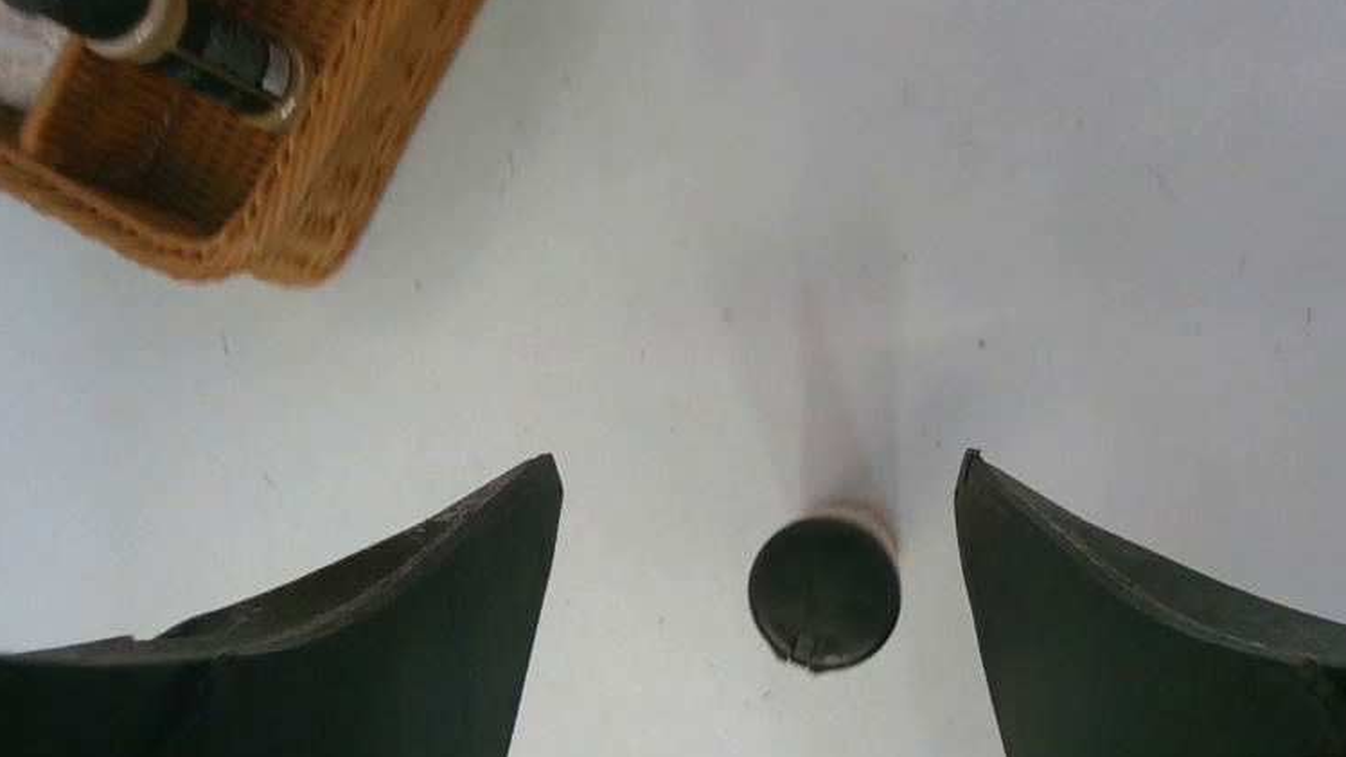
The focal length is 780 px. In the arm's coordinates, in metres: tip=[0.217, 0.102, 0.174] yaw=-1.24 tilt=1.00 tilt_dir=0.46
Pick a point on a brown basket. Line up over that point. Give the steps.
Brown basket: at (214, 196)
Going straight down, the gripper lands at: (839, 473)
Gap right in the image ~ -0.291 m
Gap up in the image ~ 0.128 m
Image right, in the arm's axes = (cos(yaw), sin(yaw)) = (cos(-1.24), sin(-1.24)) = (0.325, -0.946)
Image up, in the arm's axes = (-sin(yaw), cos(yaw)) = (0.946, 0.325)
Move = gap right * image right + gap up * image up = -0.291 * (0.325, -0.946) + 0.128 * (0.946, 0.325) = (0.027, 0.317) m
Goal = tip + move = (0.217, 0.102) + (0.027, 0.317) = (0.244, 0.419) m
Distance to move = sqrt(0.027**2 + 0.317**2) = 0.318 m
Lined up already (within 0.02 m)? 0.318 >= 0.02, so no
